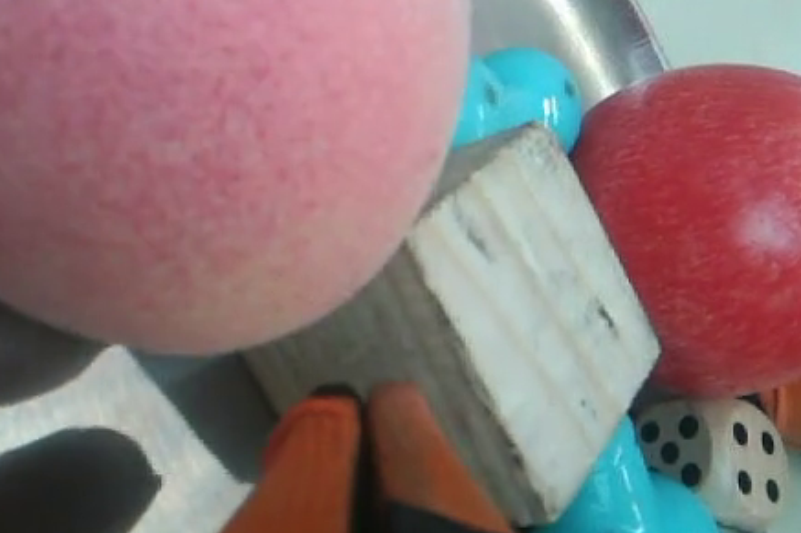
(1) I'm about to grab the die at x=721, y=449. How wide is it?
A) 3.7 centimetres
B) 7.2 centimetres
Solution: A) 3.7 centimetres
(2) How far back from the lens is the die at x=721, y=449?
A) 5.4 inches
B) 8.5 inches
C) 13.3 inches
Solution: B) 8.5 inches
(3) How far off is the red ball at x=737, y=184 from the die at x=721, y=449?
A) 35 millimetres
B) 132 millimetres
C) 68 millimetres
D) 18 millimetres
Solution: C) 68 millimetres
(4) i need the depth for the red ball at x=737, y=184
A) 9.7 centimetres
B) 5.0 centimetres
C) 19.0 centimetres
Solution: C) 19.0 centimetres
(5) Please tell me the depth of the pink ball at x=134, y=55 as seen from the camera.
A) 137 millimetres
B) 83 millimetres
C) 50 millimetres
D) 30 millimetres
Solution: B) 83 millimetres
